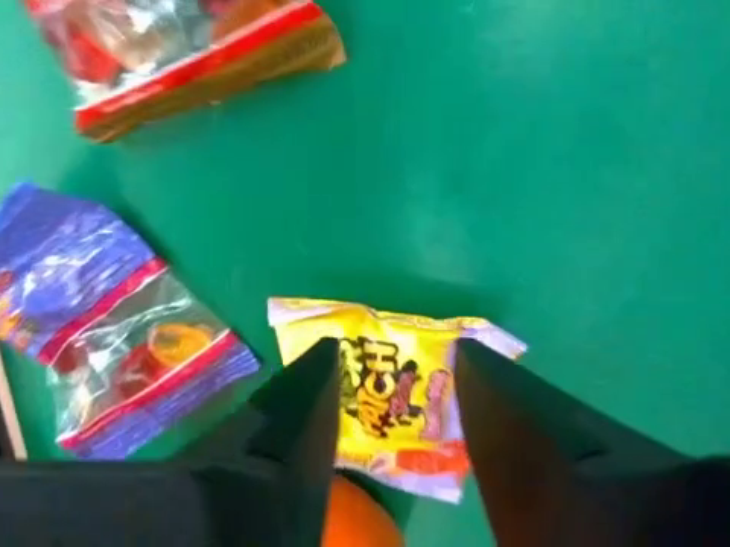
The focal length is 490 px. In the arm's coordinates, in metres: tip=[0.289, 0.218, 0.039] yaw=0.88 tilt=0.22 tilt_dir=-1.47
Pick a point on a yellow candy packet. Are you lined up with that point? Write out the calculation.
Yellow candy packet: pixel (394, 386)
Going straight down, the gripper lands at: (411, 307)
Error right in the picture ≈ -0.003 m
Error up in the picture ≈ -0.020 m
Picture right, in the arm's axes = (cos(yaw), sin(yaw)) = (cos(0.88), sin(0.88)) = (0.637, 0.771)
Picture up, in the arm's axes = (-sin(yaw), cos(yaw)) = (-0.771, 0.637)
Move = error right · picture right + error up · picture up = -0.003 · (0.637, 0.771) + (-0.020) · (-0.771, 0.637) = (0.014, -0.015) m
New position = tip + move = (0.289, 0.218) + (0.014, -0.015) = (0.303, 0.203) m
Distance to move = √(0.014² + (-0.015)²) = 0.021 m
Lined up (within 0.02 m)? 0.021 ≥ 0.02, so no
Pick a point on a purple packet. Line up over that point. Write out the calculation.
Purple packet: pixel (99, 335)
Going straight down, the gripper lands at: (411, 307)
Error right in the picture ≈ -0.101 m
Error up in the picture ≈ -0.024 m
Picture right, in the arm's axes = (cos(yaw), sin(yaw)) = (cos(0.88), sin(0.88)) = (0.637, 0.771)
Picture up, in the arm's axes = (-sin(yaw), cos(yaw)) = (-0.771, 0.637)
Move = error right · picture right + error up · picture up = -0.101 · (0.637, 0.771) + (-0.024) · (-0.771, 0.637) = (-0.046, -0.093) m
New position = tip + move = (0.289, 0.218) + (-0.046, -0.093) = (0.243, 0.125) m
Distance to move = √((-0.046)² + (-0.093)²) = 0.104 m
Lined up before the move (within 0.02 m)? 0.104 ≥ 0.02, so no
